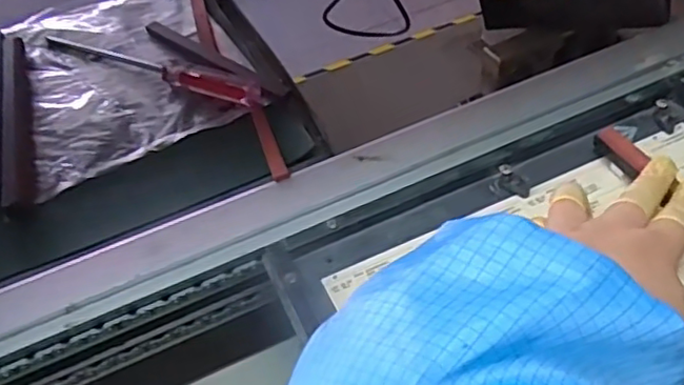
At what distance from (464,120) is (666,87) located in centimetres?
13.7

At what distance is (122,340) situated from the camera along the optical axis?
37.6cm

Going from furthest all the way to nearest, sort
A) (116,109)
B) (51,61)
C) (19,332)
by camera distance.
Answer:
(51,61) > (116,109) > (19,332)

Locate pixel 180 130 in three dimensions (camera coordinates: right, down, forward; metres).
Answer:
(-0.115, -0.044, 0.457)

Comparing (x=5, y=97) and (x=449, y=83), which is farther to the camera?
(x=449, y=83)

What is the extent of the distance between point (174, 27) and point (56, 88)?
11.1 centimetres

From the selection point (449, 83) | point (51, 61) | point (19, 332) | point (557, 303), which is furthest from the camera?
point (449, 83)

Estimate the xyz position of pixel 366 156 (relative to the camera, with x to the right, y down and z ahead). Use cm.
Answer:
(1.6, -2.3, 41.5)

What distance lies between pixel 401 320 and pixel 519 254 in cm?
4.6

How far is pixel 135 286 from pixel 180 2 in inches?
12.22

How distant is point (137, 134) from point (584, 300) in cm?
34.9

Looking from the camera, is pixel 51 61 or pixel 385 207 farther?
pixel 51 61

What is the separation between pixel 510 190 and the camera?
393 millimetres

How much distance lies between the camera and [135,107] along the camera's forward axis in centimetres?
47.5

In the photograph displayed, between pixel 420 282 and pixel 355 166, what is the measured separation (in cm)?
20.3

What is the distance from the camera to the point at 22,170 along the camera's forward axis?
1.447 ft

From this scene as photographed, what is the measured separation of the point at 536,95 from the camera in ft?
1.472

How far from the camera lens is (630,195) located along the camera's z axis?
0.334 meters

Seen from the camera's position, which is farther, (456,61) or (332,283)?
(456,61)

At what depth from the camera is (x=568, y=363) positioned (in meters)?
0.212

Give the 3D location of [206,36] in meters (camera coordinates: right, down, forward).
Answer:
(-0.112, -0.130, 0.532)

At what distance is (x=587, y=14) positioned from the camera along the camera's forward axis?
0.585 metres

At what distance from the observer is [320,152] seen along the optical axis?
43.5cm
